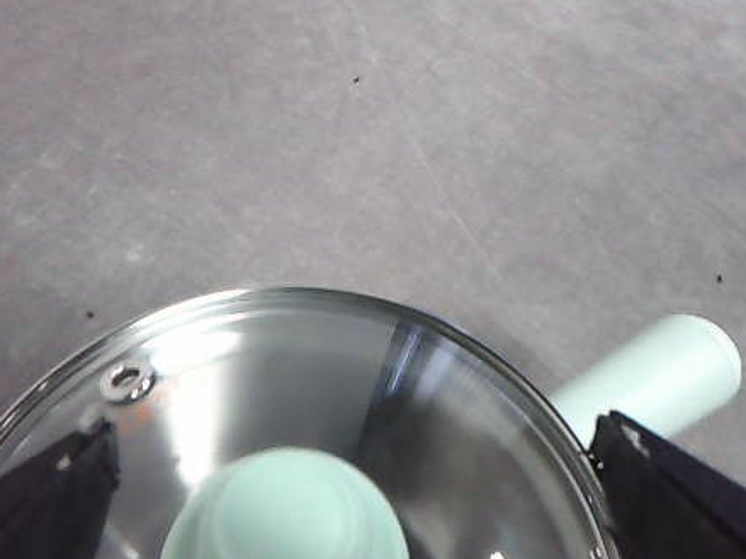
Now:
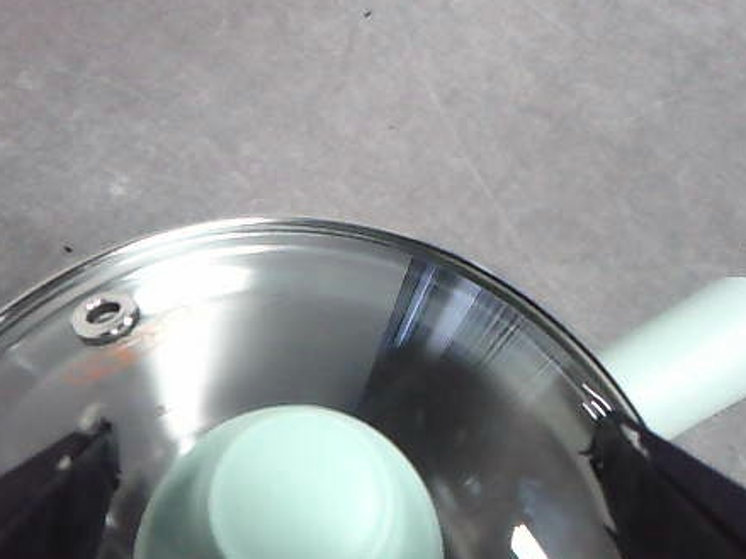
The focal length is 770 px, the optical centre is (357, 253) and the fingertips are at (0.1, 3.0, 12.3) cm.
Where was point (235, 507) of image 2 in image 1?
[232, 529]
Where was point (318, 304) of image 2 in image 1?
[312, 361]
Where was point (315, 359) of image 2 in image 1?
[311, 408]
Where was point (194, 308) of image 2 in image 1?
[202, 369]
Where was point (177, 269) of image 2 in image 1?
[186, 336]
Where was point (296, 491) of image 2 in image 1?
[282, 515]
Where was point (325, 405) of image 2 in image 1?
[316, 444]
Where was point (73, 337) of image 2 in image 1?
[101, 399]
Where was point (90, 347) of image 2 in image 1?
[116, 407]
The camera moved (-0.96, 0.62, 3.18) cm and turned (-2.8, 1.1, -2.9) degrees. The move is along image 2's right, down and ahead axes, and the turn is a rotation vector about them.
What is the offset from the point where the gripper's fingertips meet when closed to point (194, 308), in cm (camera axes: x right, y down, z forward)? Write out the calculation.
Same point in image 1: (202, 369)
Lens distortion: small
Corrected for the turn = (202, 369) rotated by (2.8, -1.1, 2.9) degrees = (183, 323)
Parallax in y = 323 - 308 = 15 px
Pixels from centre = 323 - 253 = 70 px
Depth = (focal length × move down - pixels from centre × move ahead) / parallax = (770 × 0.62 - 70 × 3.18) / 15 = (477.4 - 222.6) / 15 = 254.8 / 15 = 17.0 cm
Right of the camera = (x - centre x) × depth / focal length = (194 - 357) × 17.0 / 770 = -3.6 cm
Down from the camera = (y - centre y) × depth / focal length = (308 - 253) × 17.0 / 770 = 1.2 cm
Offset = (right, down, depth) - fingertips = (-3.6, 1.2, 17.0) - (0.1, 3.0, 12.3) = (-3.7, -1.8, 4.7) cm
Would closing now pinch that exact spot? no
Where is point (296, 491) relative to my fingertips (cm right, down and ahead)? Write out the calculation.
Same point in image 1: (282, 515)
Lens distortion: small
Corrected for the turn = (282, 515) rotated by (2.8, -1.1, 2.9) degrees = (256, 470)
Parallax in x = 256 - 296 = -40 px
Pixels from centre = 256 - 357 = -101 px
Depth = (focal length × move right - pixels from centre × move ahead) / parallax = (770 × (-0.96) - (-101) × 3.18) / (-40) = (-739.2 - (-321.18)) / (-40) = -418.02 / (-40) = 10.5 cm
Right of the camera = (x - centre x) × depth / focal length = (296 - 357) × 10.5 / 770 = -0.8 cm
Down from the camera = (y - centre y) × depth / focal length = (491 - 253) × 10.5 / 770 = 3.2 cm
Offset = (right, down, depth) - fingertips = (-0.8, 3.2, 10.5) - (0.1, 3.0, 12.3) = (-0.9, 0.2, -1.8) cm
Would closing now pinch that exact spot? yes
